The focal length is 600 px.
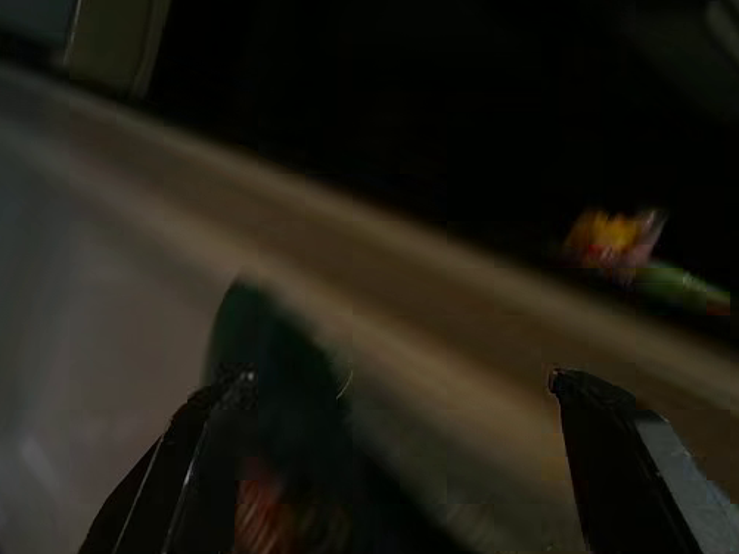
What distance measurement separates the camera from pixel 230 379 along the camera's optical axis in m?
0.11

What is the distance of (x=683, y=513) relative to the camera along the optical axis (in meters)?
0.07

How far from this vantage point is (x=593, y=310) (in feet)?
0.44

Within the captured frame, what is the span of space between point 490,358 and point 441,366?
0.01 m

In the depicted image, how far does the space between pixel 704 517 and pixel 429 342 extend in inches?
3.35

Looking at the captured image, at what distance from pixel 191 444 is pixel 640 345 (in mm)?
95

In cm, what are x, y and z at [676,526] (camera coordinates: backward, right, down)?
(-7.2, 3.6, 3.0)

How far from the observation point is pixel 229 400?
0.10m

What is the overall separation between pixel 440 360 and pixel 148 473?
0.09m

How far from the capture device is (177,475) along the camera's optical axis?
0.08 metres

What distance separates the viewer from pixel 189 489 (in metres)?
0.08

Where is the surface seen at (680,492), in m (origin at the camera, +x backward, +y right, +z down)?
(-0.075, 0.038, 0.027)

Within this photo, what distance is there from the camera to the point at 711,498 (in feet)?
0.24

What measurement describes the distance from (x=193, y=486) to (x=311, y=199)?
0.11 meters

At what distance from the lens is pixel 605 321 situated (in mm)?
133

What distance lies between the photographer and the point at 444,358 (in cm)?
14.9

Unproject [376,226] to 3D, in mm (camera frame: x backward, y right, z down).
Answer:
(-169, 2, -15)
